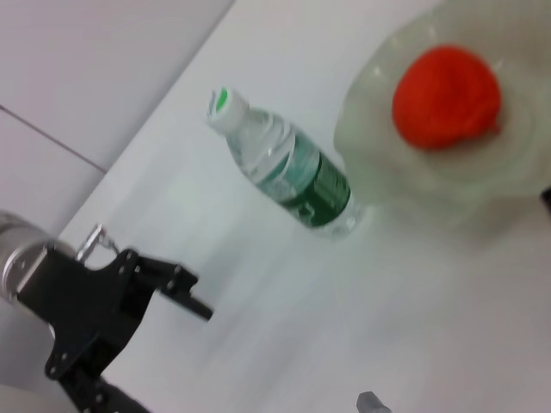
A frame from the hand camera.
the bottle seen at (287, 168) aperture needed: 59 millimetres.
